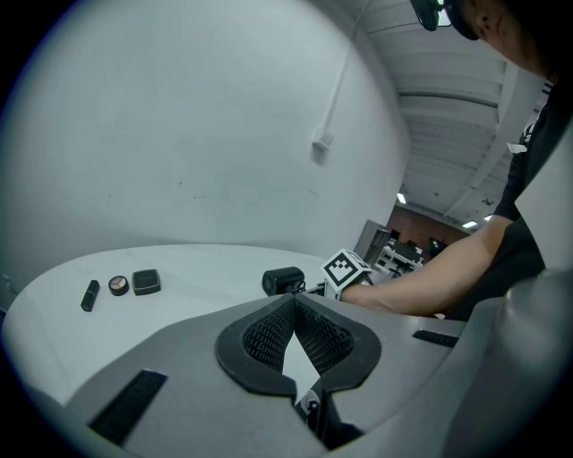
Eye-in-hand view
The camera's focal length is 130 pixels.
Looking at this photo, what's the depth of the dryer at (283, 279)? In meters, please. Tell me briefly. Measured from the camera, the dryer at (283, 279) is 0.348m away.
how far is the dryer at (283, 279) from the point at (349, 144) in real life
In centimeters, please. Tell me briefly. From the point at (349, 144) to the dryer at (283, 279) it is 87.7cm.
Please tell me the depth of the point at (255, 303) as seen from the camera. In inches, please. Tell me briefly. Relative to the camera, the point at (255, 303) sits at a depth of 3.4in.
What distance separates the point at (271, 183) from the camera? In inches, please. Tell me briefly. From the lens, the point at (271, 183) is about 22.1in away.
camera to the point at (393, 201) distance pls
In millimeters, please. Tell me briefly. The estimated depth of the point at (393, 201) from the camera is 1730mm.
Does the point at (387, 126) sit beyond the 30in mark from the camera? yes
